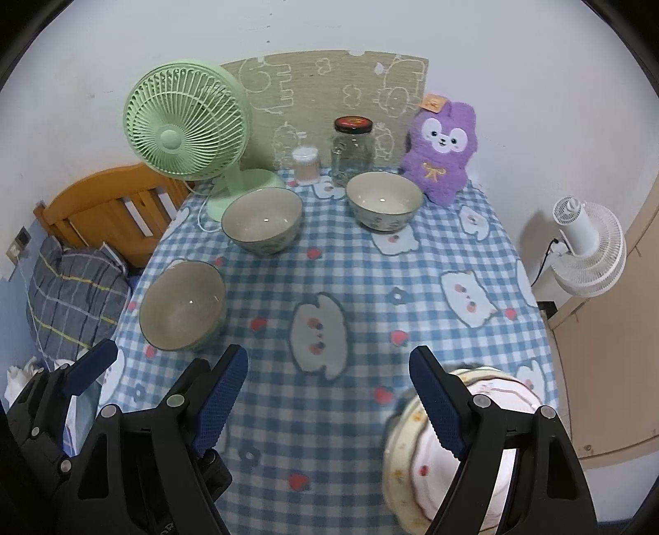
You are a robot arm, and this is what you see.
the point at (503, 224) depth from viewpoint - 63.4 cm
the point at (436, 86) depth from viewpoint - 35.9 cm
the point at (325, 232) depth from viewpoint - 42.3 cm
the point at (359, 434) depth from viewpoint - 24.6 cm
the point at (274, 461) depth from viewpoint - 23.0 cm
